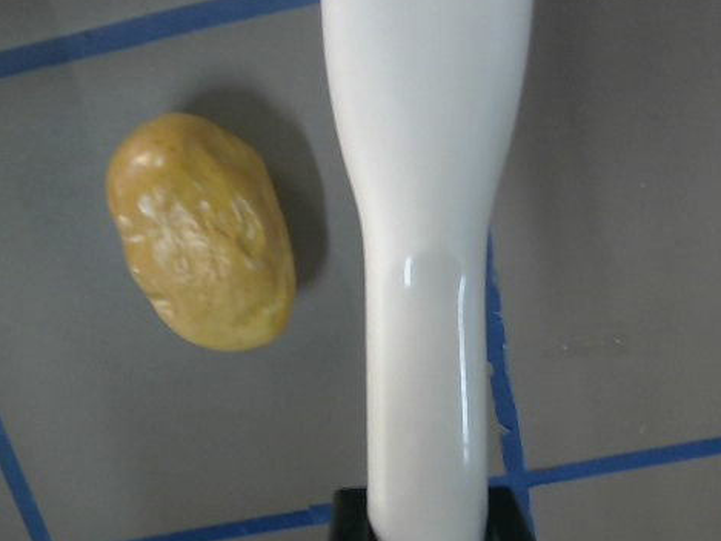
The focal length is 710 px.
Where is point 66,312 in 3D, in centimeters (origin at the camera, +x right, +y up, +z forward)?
(-12.9, -1.9, 31.6)

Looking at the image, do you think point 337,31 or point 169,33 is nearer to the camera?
point 337,31

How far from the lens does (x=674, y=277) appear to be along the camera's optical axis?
0.31m

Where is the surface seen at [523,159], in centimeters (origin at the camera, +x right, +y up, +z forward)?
(6.7, 4.6, 29.1)

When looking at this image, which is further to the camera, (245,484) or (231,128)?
(245,484)

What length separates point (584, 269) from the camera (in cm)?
30.6

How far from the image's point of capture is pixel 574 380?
323 mm

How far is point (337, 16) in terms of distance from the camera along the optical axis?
0.449 ft

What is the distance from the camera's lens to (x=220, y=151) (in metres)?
0.26

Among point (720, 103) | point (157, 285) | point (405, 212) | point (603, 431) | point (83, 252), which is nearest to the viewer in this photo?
point (405, 212)

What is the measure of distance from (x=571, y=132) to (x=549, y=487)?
16.9cm

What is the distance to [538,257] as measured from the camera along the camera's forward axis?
0.999 ft

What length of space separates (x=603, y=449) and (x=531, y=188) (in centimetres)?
13.2

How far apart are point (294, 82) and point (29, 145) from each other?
0.11 meters

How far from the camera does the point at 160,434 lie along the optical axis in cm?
33.5

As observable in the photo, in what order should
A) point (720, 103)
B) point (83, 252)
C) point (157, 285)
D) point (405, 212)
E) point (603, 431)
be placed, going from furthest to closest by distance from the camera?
1. point (603, 431)
2. point (83, 252)
3. point (720, 103)
4. point (157, 285)
5. point (405, 212)

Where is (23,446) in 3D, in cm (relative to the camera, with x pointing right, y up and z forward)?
(-15.9, -8.3, 33.8)

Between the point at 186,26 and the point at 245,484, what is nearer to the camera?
the point at 186,26

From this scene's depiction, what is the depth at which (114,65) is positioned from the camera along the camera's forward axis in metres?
0.28

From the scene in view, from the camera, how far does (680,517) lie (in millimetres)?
346

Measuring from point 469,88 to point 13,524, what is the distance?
33.3 cm

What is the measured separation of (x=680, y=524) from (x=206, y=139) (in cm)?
28.8

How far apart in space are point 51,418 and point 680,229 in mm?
294
